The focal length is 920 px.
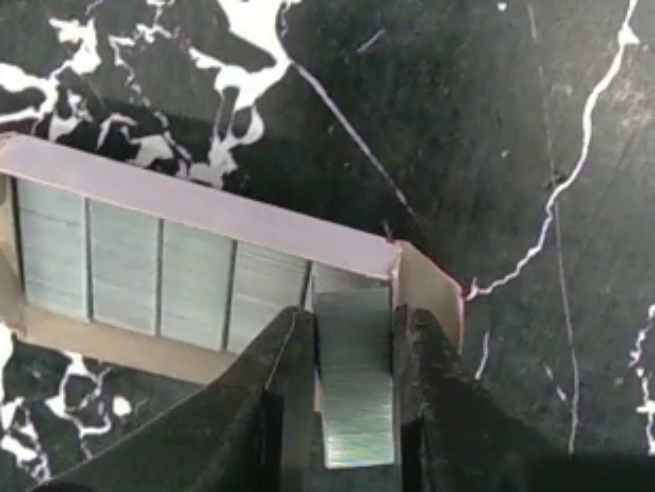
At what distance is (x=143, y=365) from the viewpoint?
0.584 feet

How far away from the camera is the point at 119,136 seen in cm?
16.5

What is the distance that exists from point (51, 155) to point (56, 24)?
0.072 feet

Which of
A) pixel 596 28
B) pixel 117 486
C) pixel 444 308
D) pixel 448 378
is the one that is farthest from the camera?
pixel 444 308

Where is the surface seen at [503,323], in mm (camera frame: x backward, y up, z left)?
(-173, -15, -34)

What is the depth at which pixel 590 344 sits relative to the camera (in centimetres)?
17.3

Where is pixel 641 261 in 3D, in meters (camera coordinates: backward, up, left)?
(-0.163, -0.003, -0.057)

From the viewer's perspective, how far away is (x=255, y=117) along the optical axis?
6.26 inches

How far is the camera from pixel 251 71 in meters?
0.155

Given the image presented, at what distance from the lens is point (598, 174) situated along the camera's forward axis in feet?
0.510

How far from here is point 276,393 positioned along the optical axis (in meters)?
0.115

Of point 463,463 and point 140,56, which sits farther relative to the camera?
point 140,56

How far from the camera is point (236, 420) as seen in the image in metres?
0.097

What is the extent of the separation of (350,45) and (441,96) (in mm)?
17

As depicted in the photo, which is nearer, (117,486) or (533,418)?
(117,486)

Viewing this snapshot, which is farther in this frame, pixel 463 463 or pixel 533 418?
pixel 533 418

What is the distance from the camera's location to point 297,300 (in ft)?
0.536

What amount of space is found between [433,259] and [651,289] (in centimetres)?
4.1

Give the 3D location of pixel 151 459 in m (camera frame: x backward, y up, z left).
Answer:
(-0.087, -0.020, 0.016)

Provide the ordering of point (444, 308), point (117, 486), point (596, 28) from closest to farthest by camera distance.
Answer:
point (117, 486) → point (596, 28) → point (444, 308)

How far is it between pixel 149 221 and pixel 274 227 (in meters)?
0.022

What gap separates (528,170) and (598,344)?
3.9cm

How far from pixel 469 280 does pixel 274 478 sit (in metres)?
0.068
